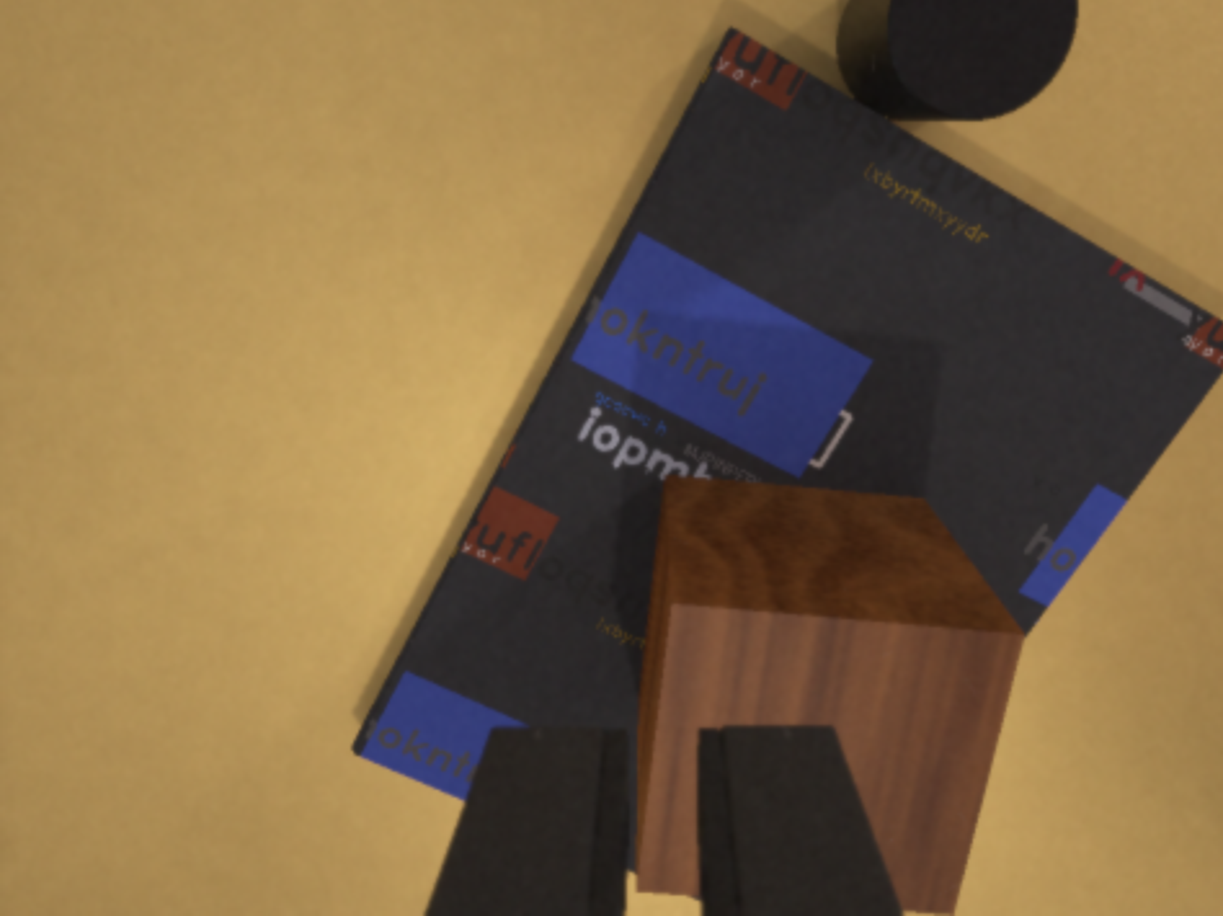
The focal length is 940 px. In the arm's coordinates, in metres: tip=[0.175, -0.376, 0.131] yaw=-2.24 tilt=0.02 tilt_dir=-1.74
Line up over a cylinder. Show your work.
Cylinder: at (961, 24)
Spot straight below the gripper: (652, 399)
Offset right in the picture ~ 0.046 m
Offset up in the picture ~ 0.066 m
Picture right, in the arm's axes = (cos(yaw), sin(yaw)) = (cos(-2.24), sin(-2.24)) = (-0.620, -0.784)
Picture up, in the arm's axes = (-sin(yaw), cos(yaw)) = (0.784, -0.620)
Move = offset right * picture right + offset up * picture up = 0.046 * (-0.620, -0.784) + 0.066 * (0.784, -0.620) = (0.023, -0.077) m
Target = tip + move = (0.175, -0.376) + (0.023, -0.077) = (0.198, -0.453) m
Length of the move = sqrt(0.023**2 + (-0.077)**2) = 0.080 m
Lined up already (within 0.02 m)? 0.080 >= 0.02, so no
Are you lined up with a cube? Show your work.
Cube: at (824, 648)
Spot straight below the gripper: (652, 399)
Offset right in the picture ~ 0.026 m
Offset up in the picture ~ -0.024 m
Picture right, in the arm's axes = (cos(yaw), sin(yaw)) = (cos(-2.24), sin(-2.24)) = (-0.620, -0.784)
Picture up, in the arm's axes = (-sin(yaw), cos(yaw)) = (0.784, -0.620)
Move = offset right * picture right + offset up * picture up = 0.026 * (-0.620, -0.784) + (-0.024) * (0.784, -0.620) = (-0.035, -0.006) m
Target = tip + move = (0.175, -0.376) + (-0.035, -0.006) = (0.140, -0.382) m
Length of the move = sqrt((-0.035)**2 + (-0.006)**2) = 0.036 m
Lined up (within 0.02 m)? 0.036 >= 0.02, so no
